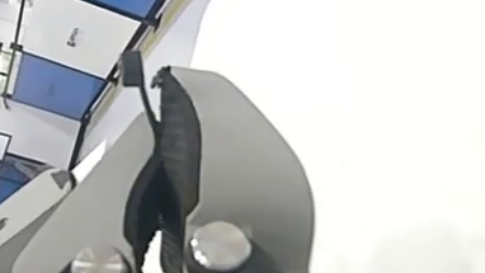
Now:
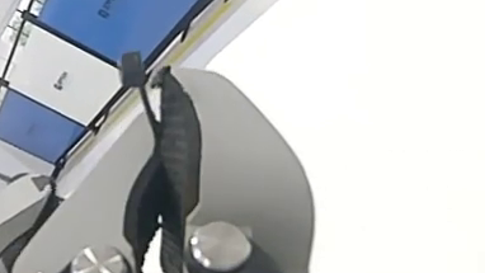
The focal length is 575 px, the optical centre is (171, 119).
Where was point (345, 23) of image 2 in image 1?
out of view
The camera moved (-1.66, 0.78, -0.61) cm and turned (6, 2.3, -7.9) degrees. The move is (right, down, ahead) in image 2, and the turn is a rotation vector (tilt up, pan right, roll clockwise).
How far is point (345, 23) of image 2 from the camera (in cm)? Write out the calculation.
Same point in image 1: out of view, so can't triangulate
Depth ≈ 45.8 cm
